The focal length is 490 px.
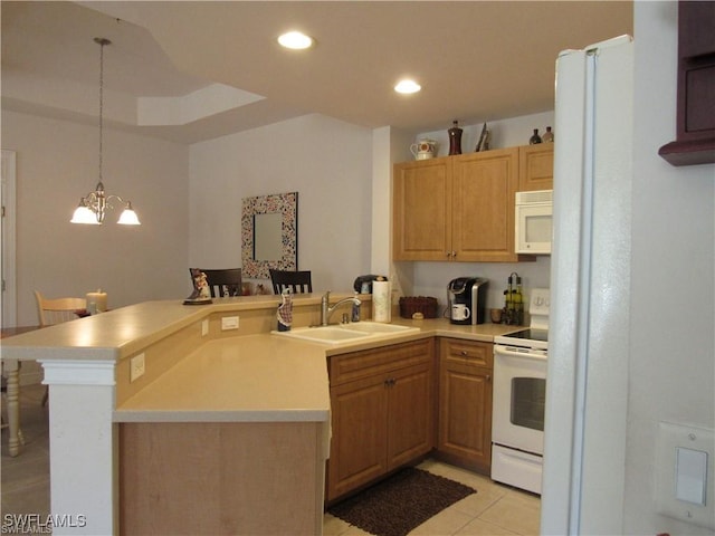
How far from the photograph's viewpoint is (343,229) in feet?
14.4

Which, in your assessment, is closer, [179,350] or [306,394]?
[306,394]

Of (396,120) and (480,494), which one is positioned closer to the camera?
(480,494)

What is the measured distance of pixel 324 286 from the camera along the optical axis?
454 centimetres

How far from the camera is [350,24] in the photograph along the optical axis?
214 centimetres

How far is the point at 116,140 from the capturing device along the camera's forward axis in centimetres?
532

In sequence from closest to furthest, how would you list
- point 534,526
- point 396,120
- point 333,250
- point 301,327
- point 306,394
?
point 306,394, point 534,526, point 301,327, point 396,120, point 333,250

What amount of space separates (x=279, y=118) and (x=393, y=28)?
109 inches

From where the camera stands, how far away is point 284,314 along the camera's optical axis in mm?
2887

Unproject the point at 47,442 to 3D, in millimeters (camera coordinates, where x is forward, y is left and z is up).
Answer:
(3389, 2149, -1212)

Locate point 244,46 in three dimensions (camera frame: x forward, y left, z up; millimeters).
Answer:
(2393, 555, 1085)

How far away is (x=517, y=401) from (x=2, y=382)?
4479 millimetres

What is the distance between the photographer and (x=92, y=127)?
5145mm

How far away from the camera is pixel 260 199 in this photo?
5.09 meters

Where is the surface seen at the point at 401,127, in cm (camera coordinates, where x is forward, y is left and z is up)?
(388, -35, 111)

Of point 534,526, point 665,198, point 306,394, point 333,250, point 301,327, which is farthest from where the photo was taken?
point 333,250

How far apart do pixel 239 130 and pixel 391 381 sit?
3.48 metres

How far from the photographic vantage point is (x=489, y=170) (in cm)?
336

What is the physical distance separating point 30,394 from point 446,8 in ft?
15.7

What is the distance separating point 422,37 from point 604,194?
6.20ft

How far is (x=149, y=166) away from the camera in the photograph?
221 inches

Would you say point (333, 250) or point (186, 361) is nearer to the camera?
point (186, 361)

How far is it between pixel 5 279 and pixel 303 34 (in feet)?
13.2
